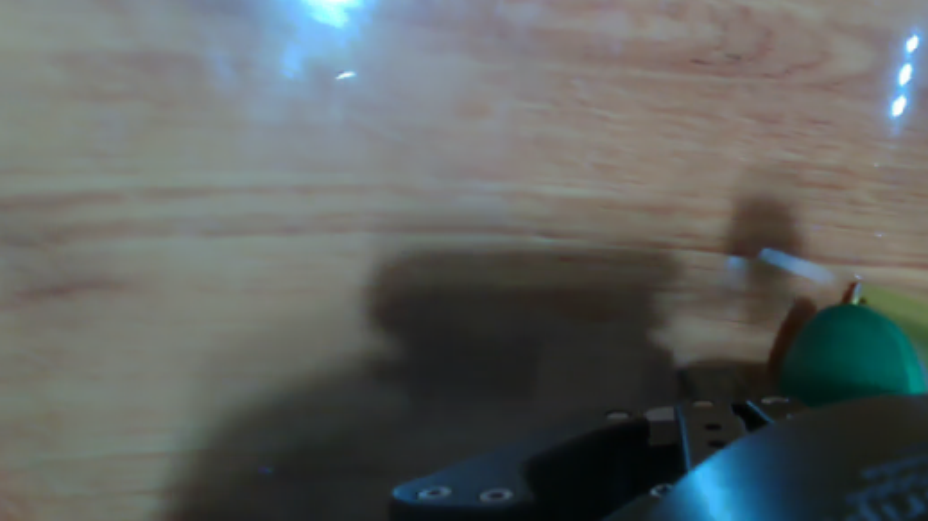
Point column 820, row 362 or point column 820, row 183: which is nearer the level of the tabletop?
point column 820, row 183
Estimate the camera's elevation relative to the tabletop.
about 25.1 cm
